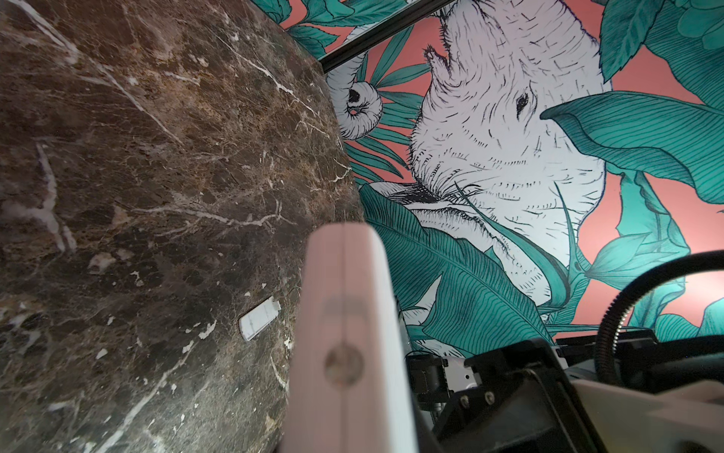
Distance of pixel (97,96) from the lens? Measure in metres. 0.210 m from the camera.
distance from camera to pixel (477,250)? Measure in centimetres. Approximately 73.4 cm.
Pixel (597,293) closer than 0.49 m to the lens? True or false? False
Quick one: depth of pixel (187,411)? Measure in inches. 2.8 in.
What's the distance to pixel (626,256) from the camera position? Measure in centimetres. 62.1 cm from the camera.
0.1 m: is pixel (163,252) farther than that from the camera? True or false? True
